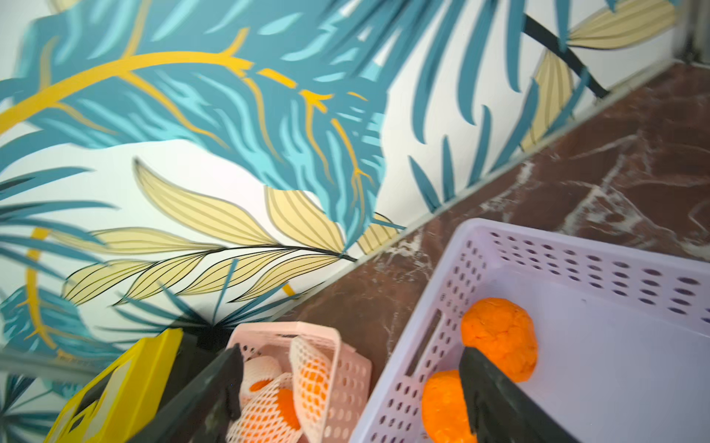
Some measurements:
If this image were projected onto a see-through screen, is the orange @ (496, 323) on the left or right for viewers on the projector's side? right
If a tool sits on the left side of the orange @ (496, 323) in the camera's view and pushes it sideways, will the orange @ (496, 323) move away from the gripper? yes
